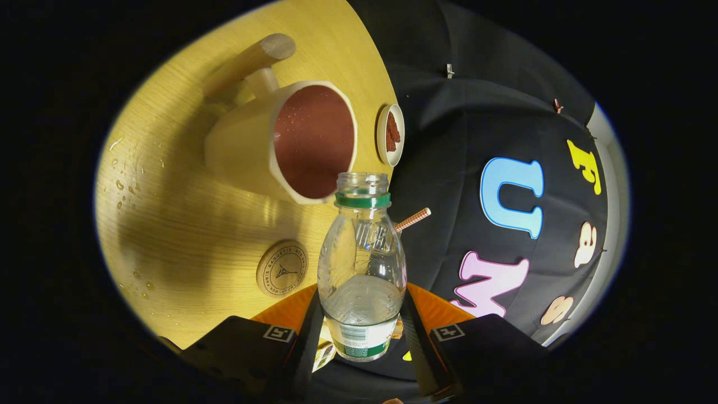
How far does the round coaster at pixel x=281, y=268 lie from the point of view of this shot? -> About 21.3cm from the camera.
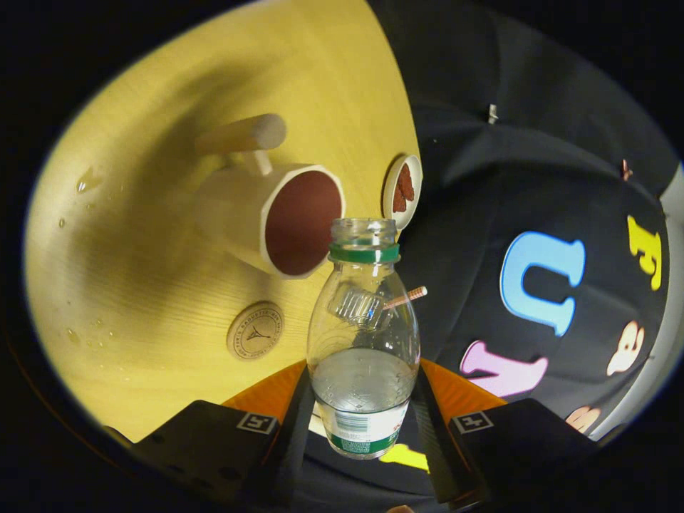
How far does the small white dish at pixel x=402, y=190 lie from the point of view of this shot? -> About 51.6cm from the camera.
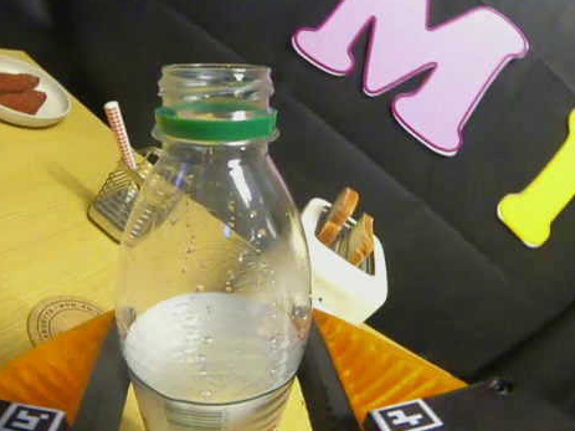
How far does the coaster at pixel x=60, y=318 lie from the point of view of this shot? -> About 30.0cm from the camera.
